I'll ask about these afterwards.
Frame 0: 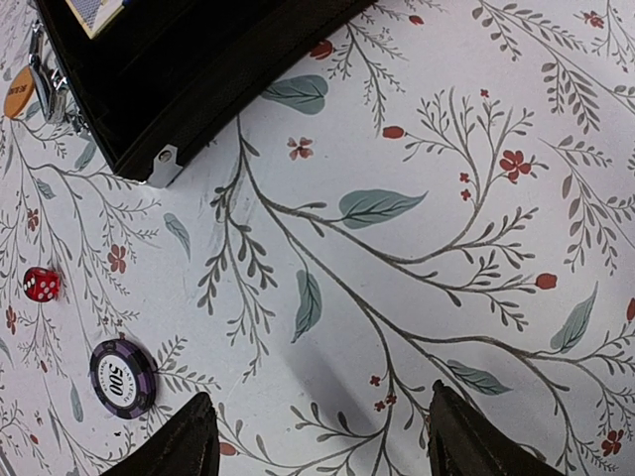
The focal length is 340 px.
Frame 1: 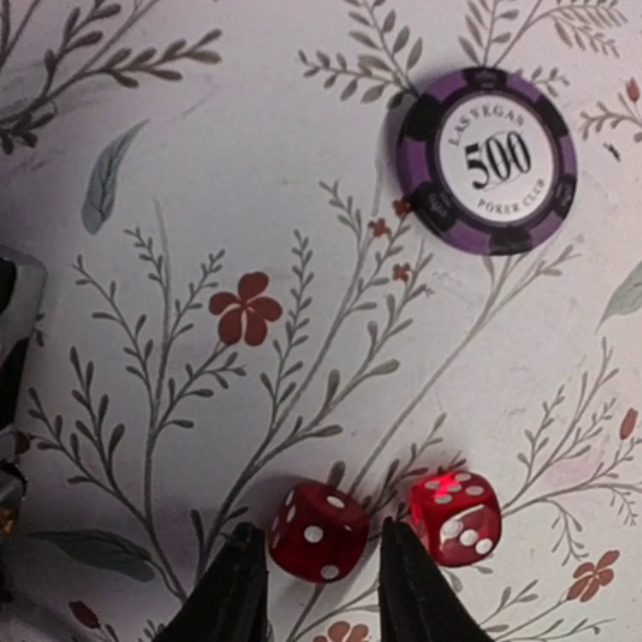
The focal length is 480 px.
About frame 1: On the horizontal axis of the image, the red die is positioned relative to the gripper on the right.
